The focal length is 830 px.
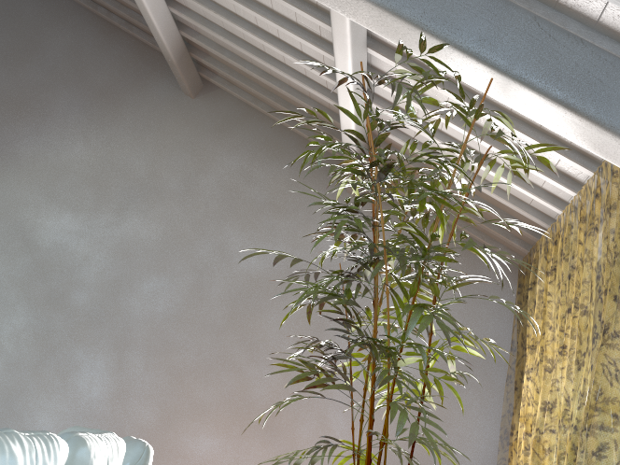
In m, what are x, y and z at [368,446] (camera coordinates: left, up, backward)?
(-0.22, -0.80, -3.06)

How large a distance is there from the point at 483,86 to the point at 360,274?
1.09m

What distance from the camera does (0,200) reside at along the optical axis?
8417 millimetres

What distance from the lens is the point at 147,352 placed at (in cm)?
791

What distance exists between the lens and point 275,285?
7.99 meters

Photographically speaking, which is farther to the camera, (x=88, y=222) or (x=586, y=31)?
(x=88, y=222)

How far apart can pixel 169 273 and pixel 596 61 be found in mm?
5358

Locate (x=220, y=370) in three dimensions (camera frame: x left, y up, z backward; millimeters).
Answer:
(851, -1314, -7822)

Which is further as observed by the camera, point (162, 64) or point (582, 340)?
point (582, 340)

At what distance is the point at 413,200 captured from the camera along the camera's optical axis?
3.57 meters

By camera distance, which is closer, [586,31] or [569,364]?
[586,31]

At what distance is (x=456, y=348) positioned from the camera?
12.0 ft

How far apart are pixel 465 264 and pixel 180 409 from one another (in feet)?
9.94

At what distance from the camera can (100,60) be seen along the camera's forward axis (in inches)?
344

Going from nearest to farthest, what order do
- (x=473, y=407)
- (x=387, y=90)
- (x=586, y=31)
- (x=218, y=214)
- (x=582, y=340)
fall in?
1. (x=586, y=31)
2. (x=387, y=90)
3. (x=473, y=407)
4. (x=218, y=214)
5. (x=582, y=340)

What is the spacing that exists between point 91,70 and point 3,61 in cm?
99

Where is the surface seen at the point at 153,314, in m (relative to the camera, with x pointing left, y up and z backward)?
(1.53, -0.80, -8.00)

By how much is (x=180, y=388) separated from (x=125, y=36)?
3.76m

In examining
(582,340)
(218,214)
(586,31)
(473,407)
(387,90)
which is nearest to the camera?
(586,31)

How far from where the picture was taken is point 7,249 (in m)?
8.28

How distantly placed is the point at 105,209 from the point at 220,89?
1.70 m

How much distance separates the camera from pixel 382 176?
302cm

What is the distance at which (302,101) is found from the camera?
7.22 m
